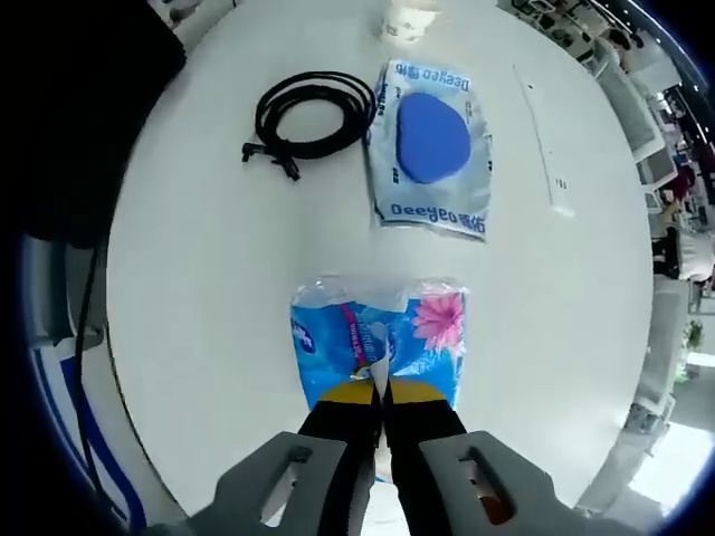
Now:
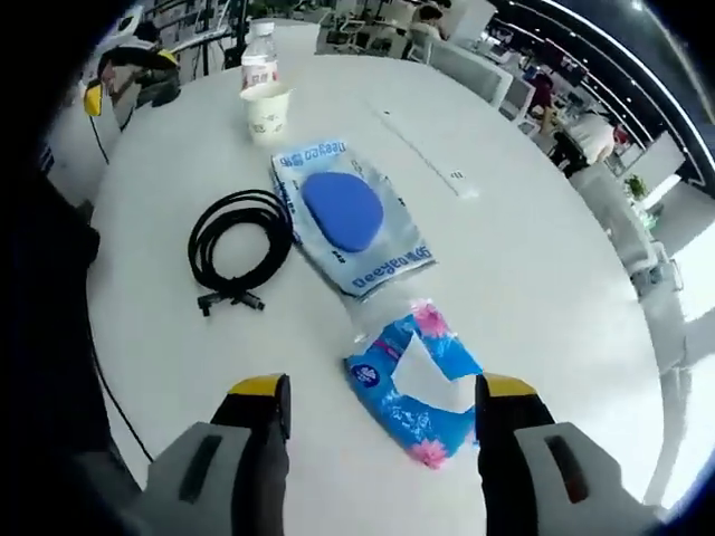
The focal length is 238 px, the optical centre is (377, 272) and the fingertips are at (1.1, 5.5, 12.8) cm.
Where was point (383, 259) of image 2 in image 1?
[435, 204]
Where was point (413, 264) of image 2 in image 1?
[461, 227]
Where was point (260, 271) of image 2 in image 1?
[314, 147]
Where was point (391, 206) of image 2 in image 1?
[478, 163]
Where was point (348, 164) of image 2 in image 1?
[461, 103]
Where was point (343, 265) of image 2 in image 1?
[394, 185]
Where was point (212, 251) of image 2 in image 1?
[285, 111]
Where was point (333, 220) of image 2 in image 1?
[412, 142]
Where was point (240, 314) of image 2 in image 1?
[274, 175]
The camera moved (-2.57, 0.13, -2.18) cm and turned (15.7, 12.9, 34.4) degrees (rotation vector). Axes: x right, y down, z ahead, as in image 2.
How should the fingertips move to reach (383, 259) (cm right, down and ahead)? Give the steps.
In image 1: (435, 204)
Lens distortion: small
Corrected for the turn = (435, 204) rotated by (-15.7, -12.9, -34.4) degrees = (355, 264)
Shift in x = 355 - 383 = -28 px
Pixels from centre = 355 - 377 = -22 px
Depth = (focal length * move right - pixels from centre * move ahead) / shift = (238 * (-2.57) - (-22) * (-2.18)) / (-28) = (-611.66 - 47.96) / (-28) = -659.62 / (-28) = 23.6 cm
Right of the camera = (x - centre x) * depth / focal length = (383 - 377) * 23.6 / 238 = 0.6 cm
Down from the camera = (y - centre y) * depth / focal length = (259 - 272) * 23.6 / 238 = -1.3 cm
Offset = (right, down, depth) - fingertips = (0.6, -1.3, 23.6) - (1.1, 5.5, 12.8) = (-0.5, -6.8, 10.8) cm
Between the fingers? no
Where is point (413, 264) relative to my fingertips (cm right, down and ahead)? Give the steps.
In image 1: (461, 227)
Lens distortion: small
Corrected for the turn = (461, 227) rotated by (-15.7, -12.9, -34.4) degrees = (387, 268)
Shift in x = 387 - 413 = -26 px
Pixels from centre = 387 - 377 = 10 px
Depth = (focal length * move right - pixels from centre * move ahead) / shift = (238 * (-2.57) - 10 * (-2.18)) / (-26) = (-611.66 - (-21.8)) / (-26) = -589.86 / (-26) = 22.7 cm
Right of the camera = (x - centre x) * depth / focal length = (413 - 377) * 22.7 / 238 = 3.4 cm
Down from the camera = (y - centre y) * depth / focal length = (264 - 272) * 22.7 / 238 = -0.8 cm
Offset = (right, down, depth) - fingertips = (3.4, -0.8, 22.7) - (1.1, 5.5, 12.8) = (2.3, -6.3, 9.9) cm
Between the fingers? no
